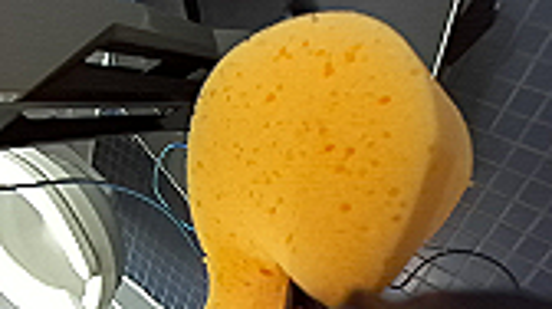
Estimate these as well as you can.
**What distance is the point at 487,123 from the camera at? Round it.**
59 cm.

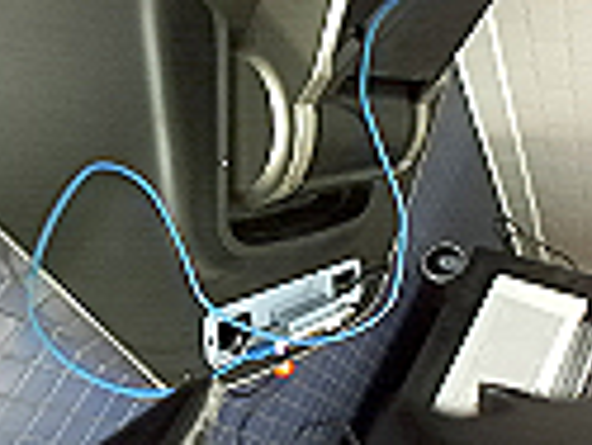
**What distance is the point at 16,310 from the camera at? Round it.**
55 cm.

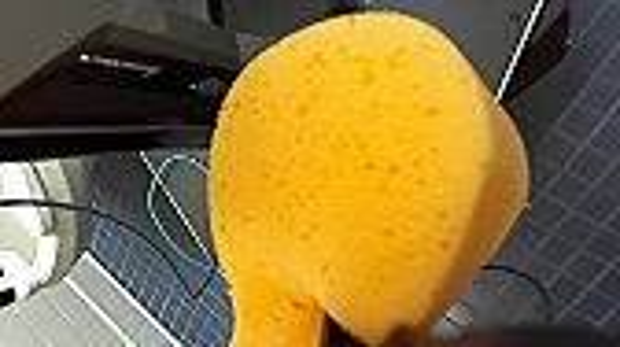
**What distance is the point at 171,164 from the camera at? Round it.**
54 cm.

